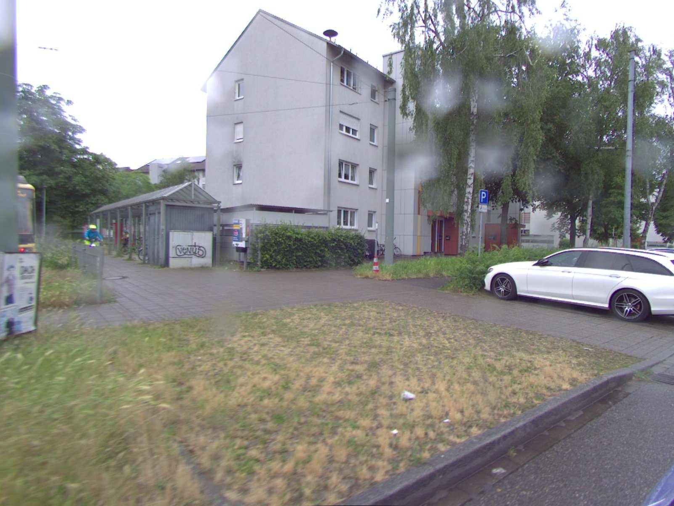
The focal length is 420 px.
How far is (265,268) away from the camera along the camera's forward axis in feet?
50.7

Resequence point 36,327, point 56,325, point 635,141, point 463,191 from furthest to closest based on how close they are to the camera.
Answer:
point 635,141
point 463,191
point 56,325
point 36,327

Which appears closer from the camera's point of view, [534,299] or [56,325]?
[56,325]

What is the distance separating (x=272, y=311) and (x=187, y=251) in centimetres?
956

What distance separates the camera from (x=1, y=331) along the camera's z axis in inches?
174

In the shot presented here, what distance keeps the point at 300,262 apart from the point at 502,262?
759 cm

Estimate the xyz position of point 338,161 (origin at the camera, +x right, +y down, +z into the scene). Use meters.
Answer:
(0.10, -4.97, 23.68)

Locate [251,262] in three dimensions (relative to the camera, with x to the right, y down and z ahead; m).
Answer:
(-3.19, 0.32, 15.86)

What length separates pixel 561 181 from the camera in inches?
1120

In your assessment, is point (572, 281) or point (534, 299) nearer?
point (572, 281)

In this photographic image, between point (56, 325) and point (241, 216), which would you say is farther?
point (241, 216)

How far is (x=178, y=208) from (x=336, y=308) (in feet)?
34.1

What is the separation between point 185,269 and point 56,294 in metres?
7.08

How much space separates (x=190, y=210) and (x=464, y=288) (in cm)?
1093

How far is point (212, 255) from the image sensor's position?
56.8 feet

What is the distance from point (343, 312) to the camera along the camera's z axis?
8058 millimetres

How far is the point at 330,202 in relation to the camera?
917 inches

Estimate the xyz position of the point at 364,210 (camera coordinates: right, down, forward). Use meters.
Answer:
(1.73, -2.52, 25.91)

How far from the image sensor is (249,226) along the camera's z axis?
50.5 ft

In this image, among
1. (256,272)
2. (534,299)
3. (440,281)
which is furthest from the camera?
(256,272)

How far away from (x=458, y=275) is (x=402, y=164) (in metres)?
15.7

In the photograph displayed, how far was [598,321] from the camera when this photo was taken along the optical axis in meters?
8.84

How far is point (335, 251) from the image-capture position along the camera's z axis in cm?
1738
